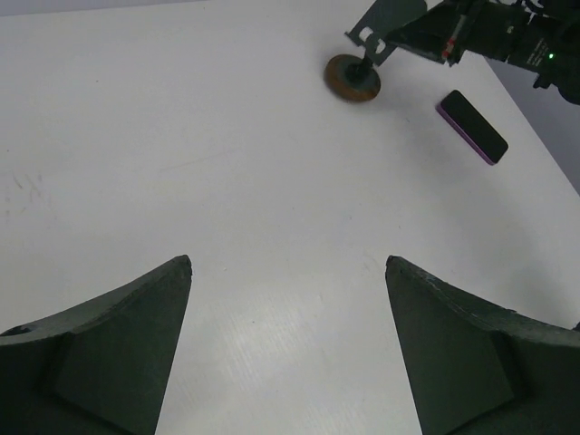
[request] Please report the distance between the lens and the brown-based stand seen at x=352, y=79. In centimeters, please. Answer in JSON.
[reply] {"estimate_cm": 54.8}
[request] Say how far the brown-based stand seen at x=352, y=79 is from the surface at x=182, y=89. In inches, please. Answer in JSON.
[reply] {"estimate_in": 10.1}
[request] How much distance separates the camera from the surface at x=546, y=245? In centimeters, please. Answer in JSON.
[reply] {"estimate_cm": 58.9}
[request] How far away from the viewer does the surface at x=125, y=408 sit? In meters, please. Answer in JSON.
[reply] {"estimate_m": 0.092}
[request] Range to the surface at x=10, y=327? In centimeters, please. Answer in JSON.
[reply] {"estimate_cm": 32.5}
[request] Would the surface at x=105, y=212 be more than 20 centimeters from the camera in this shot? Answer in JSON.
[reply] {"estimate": true}
